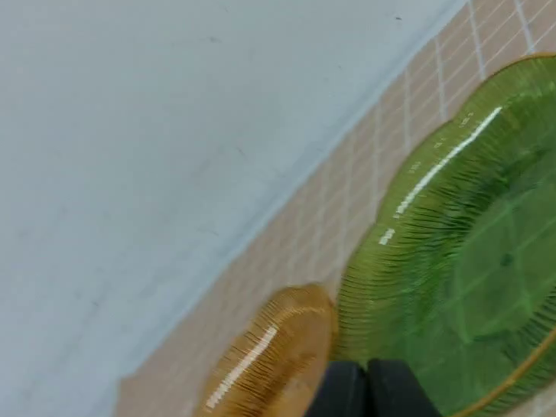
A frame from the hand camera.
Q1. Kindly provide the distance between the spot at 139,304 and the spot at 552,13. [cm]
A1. 67.7 centimeters.

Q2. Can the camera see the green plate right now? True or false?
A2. True.

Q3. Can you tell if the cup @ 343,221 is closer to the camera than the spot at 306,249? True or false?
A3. Not found.

